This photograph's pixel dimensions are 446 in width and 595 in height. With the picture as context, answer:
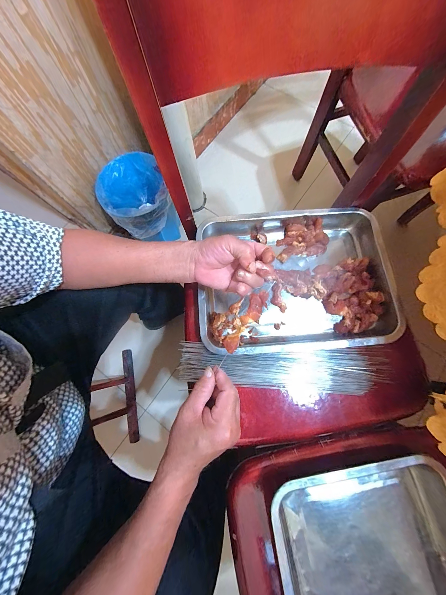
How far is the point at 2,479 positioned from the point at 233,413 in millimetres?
219

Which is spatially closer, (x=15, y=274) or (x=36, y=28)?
(x=15, y=274)

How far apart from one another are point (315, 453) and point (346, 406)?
0.307 feet

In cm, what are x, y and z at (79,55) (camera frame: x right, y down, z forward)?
(-32.0, -53.8, 46.1)

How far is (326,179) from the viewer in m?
1.009

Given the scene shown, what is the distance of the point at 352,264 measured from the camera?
1.331 ft

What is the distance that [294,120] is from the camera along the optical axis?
3.385 feet

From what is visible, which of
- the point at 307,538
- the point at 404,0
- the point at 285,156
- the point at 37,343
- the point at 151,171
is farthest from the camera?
the point at 285,156

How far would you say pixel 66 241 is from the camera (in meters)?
0.287

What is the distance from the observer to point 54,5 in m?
0.394

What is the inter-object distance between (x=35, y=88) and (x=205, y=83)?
19.01 inches

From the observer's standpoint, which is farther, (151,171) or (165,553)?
(151,171)

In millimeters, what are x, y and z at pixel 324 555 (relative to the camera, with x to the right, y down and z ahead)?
(150, 382, 307)

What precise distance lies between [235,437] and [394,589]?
0.347 meters

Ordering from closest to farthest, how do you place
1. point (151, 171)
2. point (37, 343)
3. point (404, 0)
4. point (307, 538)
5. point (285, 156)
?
point (404, 0)
point (307, 538)
point (37, 343)
point (151, 171)
point (285, 156)

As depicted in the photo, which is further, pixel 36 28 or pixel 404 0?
pixel 36 28

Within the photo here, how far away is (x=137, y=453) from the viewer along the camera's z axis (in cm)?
70.4

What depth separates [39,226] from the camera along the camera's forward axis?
0.271m

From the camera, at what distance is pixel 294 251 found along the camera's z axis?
0.420m

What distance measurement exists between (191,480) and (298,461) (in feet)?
0.667

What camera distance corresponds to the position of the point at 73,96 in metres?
0.496

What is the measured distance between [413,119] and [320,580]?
662 mm

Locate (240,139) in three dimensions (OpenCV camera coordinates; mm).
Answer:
(91, -801, 1050)
